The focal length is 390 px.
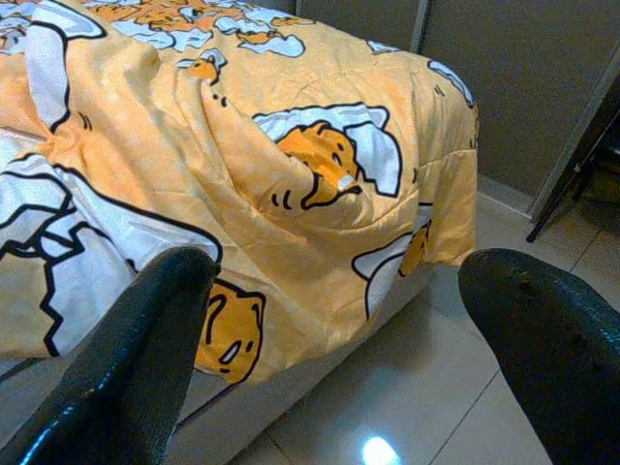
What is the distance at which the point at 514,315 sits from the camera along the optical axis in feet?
0.268

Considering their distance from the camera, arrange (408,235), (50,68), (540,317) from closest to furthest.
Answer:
(540,317)
(50,68)
(408,235)

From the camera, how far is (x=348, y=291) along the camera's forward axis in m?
0.541

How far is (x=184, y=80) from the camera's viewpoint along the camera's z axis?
0.435 m

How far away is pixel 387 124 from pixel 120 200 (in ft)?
1.210

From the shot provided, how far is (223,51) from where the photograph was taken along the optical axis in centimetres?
67.0

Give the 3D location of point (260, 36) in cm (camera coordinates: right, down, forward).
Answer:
(-9.4, -37.4, 75.7)

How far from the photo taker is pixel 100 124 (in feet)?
1.293

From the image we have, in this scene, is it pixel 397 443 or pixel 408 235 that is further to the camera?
pixel 397 443

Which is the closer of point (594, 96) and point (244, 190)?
point (244, 190)

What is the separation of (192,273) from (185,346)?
0.051ft

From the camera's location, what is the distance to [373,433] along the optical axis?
793 mm

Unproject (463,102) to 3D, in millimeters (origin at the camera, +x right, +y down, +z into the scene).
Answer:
(274, -226, 694)

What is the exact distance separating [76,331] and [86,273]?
0.158 feet

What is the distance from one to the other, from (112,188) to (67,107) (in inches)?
5.03

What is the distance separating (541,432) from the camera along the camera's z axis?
7.7cm

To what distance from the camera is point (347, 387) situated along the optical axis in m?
0.861

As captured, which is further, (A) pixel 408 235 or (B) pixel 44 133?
(A) pixel 408 235

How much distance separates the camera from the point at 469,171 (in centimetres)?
73.1

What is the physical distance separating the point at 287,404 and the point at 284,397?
3.7cm

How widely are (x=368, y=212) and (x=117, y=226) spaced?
0.912ft

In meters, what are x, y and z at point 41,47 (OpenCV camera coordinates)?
(-0.283, -0.193, 0.417)

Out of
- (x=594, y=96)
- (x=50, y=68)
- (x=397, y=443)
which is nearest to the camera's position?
(x=50, y=68)
